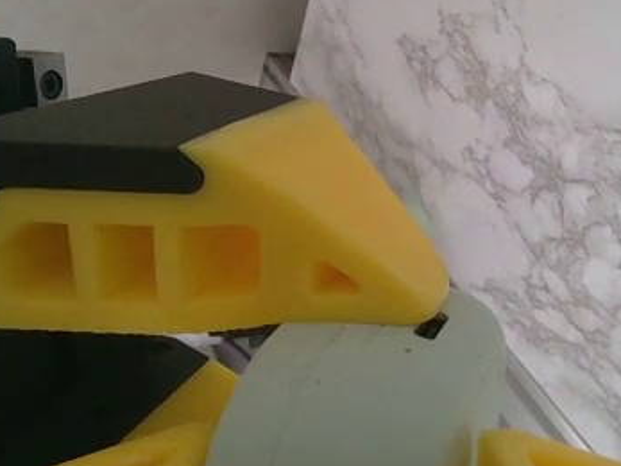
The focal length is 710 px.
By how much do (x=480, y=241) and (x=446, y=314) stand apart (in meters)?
0.374

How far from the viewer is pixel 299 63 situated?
26.90 inches

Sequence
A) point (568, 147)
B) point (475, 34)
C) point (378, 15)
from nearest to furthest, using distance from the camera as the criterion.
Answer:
point (568, 147)
point (475, 34)
point (378, 15)

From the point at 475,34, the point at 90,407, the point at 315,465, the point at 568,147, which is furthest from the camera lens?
the point at 475,34

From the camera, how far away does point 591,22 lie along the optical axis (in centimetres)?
36.4

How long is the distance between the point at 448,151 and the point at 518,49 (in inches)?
3.62

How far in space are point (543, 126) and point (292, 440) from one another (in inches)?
14.14

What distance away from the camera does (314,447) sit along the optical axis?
0.078 metres

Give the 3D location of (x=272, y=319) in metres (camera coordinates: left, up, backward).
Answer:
(0.005, -0.011, -0.092)

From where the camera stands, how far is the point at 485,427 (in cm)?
9.4

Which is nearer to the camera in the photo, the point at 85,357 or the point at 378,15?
the point at 85,357

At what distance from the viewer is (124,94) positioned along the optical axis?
0.114 meters

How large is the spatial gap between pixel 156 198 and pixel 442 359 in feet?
0.131

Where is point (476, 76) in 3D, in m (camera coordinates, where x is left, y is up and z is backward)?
(-0.109, 0.102, -0.451)

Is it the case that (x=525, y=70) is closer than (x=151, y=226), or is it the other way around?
(x=151, y=226)

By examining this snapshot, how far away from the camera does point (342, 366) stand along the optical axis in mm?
84

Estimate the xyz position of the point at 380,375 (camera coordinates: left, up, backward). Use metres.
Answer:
(-0.008, -0.016, -0.083)

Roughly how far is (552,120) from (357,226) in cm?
33.7

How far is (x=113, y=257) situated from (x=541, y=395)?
0.372m

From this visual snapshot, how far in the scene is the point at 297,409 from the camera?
8.1cm

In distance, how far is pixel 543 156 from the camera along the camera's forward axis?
403mm

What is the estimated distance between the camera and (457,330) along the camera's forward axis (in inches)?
3.60

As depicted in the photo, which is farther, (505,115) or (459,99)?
(459,99)
